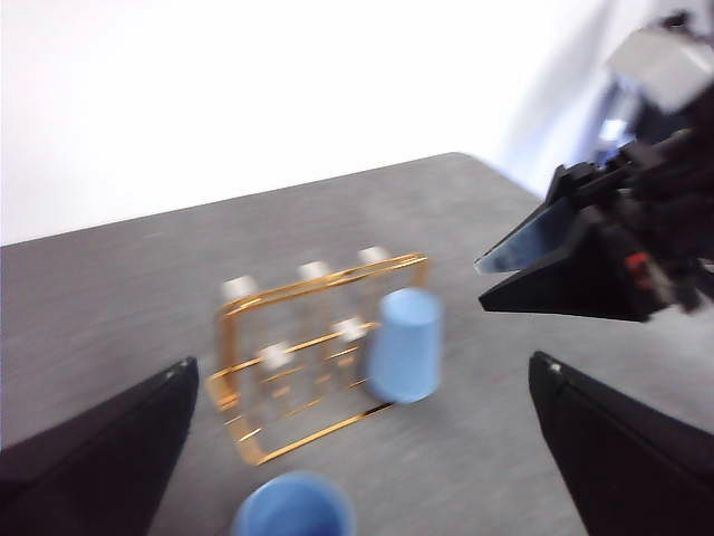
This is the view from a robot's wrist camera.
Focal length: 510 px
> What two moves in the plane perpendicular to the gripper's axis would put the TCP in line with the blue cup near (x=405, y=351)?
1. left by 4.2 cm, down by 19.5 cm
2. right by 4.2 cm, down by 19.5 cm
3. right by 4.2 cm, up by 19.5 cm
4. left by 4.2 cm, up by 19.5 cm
2. right by 4.2 cm, down by 19.5 cm
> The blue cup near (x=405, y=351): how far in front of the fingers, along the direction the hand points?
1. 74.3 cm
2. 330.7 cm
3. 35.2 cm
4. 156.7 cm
3. 35.2 cm
